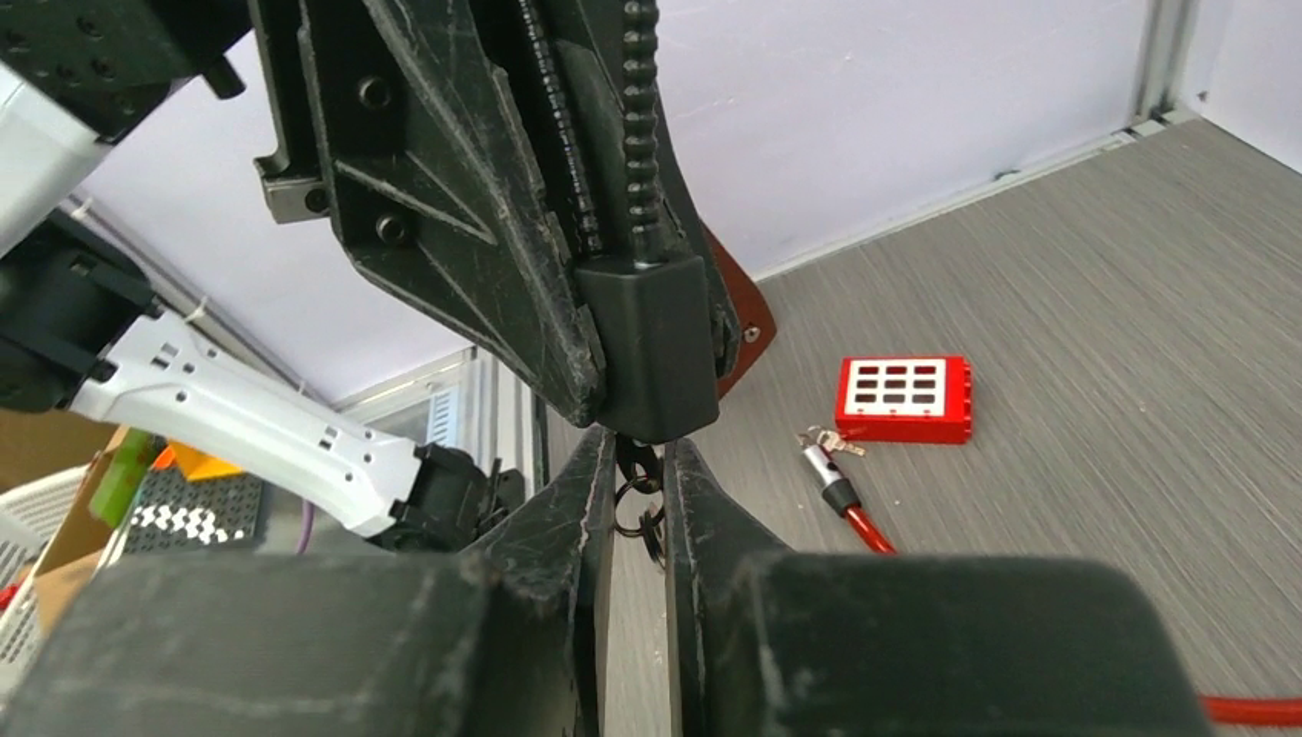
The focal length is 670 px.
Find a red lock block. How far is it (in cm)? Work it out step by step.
Location: (906, 395)
Edge pixels: (839, 399), (969, 399)
Size in the image = 969 − 839 = 130 px
Actual size ≈ 9.7 cm
Depth = focal length × actual size / size in the image = 670 × 9.7 / 130 = 50.0 cm
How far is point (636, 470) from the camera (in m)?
0.143
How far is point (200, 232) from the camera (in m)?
0.666
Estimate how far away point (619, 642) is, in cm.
51.2
